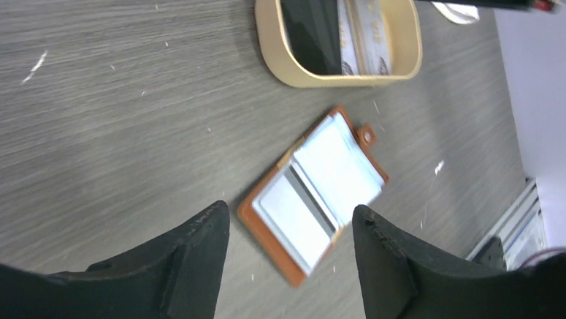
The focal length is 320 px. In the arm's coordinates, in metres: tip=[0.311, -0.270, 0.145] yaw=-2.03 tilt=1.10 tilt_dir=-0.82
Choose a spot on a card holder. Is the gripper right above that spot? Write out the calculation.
Card holder: at (314, 192)
Where the gripper would land: (202, 208)
Offset right in the image ~ 0.105 m
Offset up in the image ~ 0.016 m
Image right, in the arm's axes = (cos(yaw), sin(yaw)) = (cos(-2.03), sin(-2.03)) = (-0.443, -0.896)
Image up, in the arm's axes = (-sin(yaw), cos(yaw)) = (0.896, -0.443)
Move = offset right * image right + offset up * image up = 0.105 * (-0.443, -0.896) + 0.016 * (0.896, -0.443) = (-0.032, -0.101) m
Goal = tip + move = (0.311, -0.270) + (-0.032, -0.101) = (0.279, -0.371) m
Distance to move = sqrt((-0.032)**2 + (-0.101)**2) = 0.106 m
Lined up (within 0.02 m)? 0.106 >= 0.02, so no
